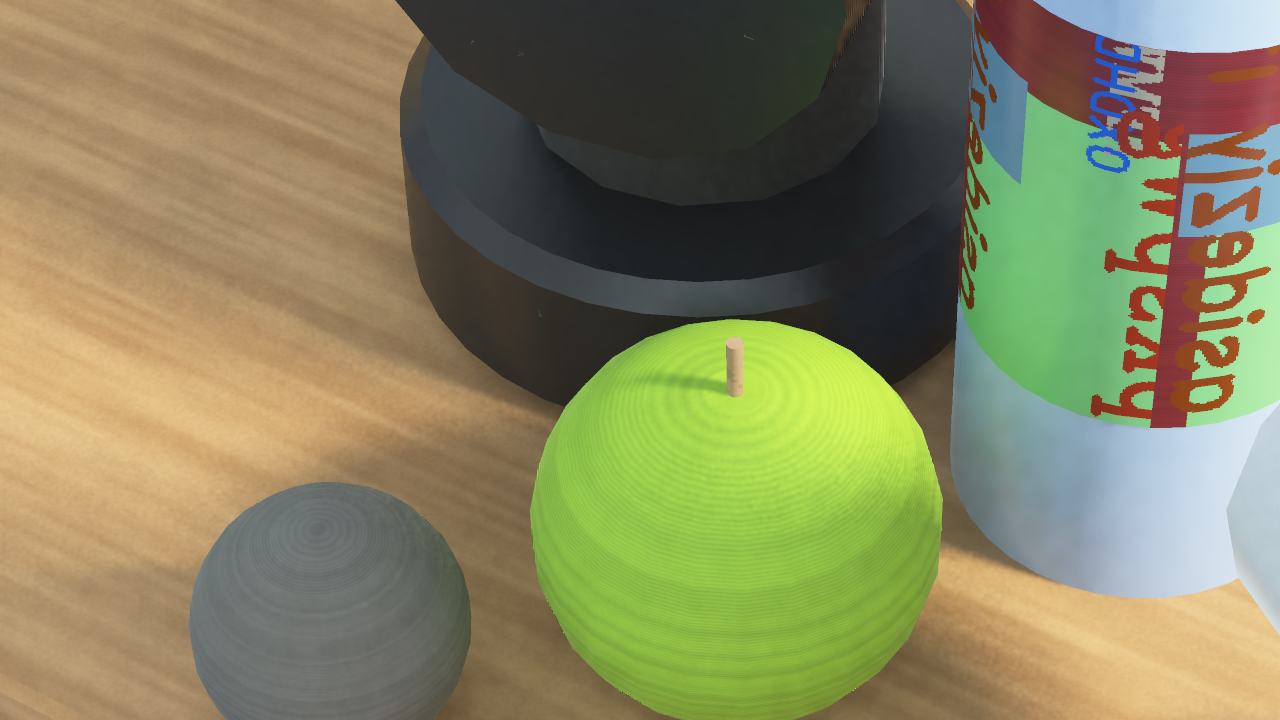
the spot at pixel (552,22) distance from viewpoint = 0.54m
lens-to-spot at pixel (594,364) distance = 0.58m
the ball at (330,610) distance from the spot at pixel (748,505) = 0.06m
nearer to lens (the spot at pixel (907,136) / the spot at pixel (748,505)) = the spot at pixel (748,505)
measured distance the spot at pixel (907,136) to the spot at pixel (898,410) = 0.08m
estimated depth of the ball at (330,610) = 0.52m
the spot at pixel (898,410) depth from viewpoint = 0.53m
direct distance the spot at pixel (552,22)–the spot at pixel (594,364) = 0.06m
